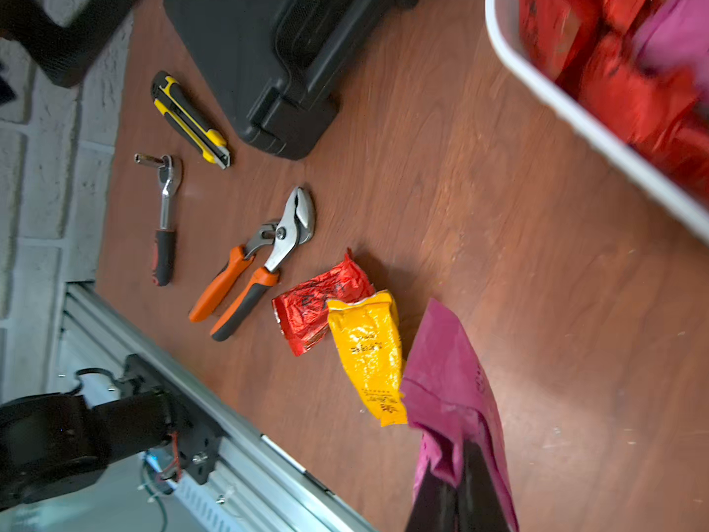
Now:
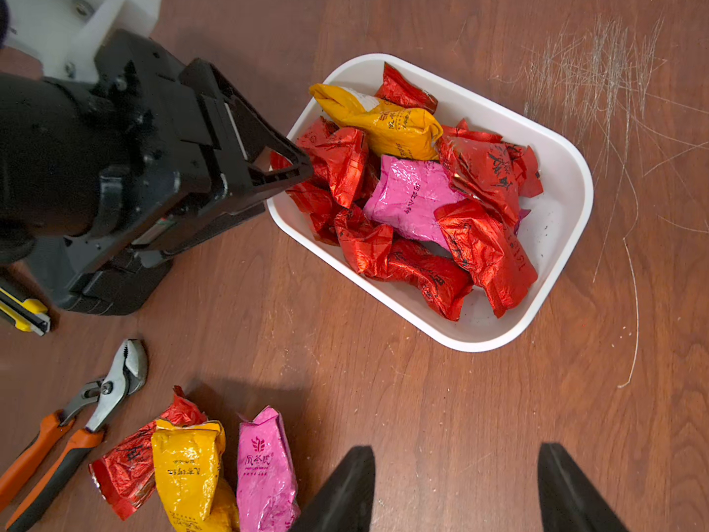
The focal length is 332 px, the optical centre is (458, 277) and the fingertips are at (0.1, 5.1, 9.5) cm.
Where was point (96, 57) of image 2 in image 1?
out of view
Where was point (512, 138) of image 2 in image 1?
out of view
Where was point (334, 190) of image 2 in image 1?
out of view
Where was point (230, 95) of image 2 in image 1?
out of view
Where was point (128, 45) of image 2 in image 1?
out of view
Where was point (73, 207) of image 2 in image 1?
out of view
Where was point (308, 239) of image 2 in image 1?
[540, 78]
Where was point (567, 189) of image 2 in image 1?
out of view
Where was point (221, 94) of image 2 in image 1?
out of view
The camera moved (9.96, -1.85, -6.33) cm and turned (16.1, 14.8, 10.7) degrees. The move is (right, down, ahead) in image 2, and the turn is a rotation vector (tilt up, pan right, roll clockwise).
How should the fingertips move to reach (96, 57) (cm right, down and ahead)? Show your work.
In image 1: out of view, so can't triangulate
Depth by eye ≈ 14.8 cm
Right of the camera ≈ -16.2 cm
Down from the camera ≈ -9.2 cm
Offset = (right, down, depth) - fingertips = (-16.2, -9.2, 14.8) - (0.1, 5.1, 9.5) = (-16.3, -14.3, 5.3) cm
Would the fingertips close on that exact spot? no
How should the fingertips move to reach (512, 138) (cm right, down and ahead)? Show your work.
In image 1: out of view, so can't triangulate
Depth by eye ≈ 26.4 cm
Right of the camera ≈ 4.3 cm
Down from the camera ≈ -10.3 cm
Offset = (right, down, depth) - fingertips = (4.3, -10.3, 26.4) - (0.1, 5.1, 9.5) = (4.2, -15.4, 16.9) cm
Would the fingertips close on that exact spot? no
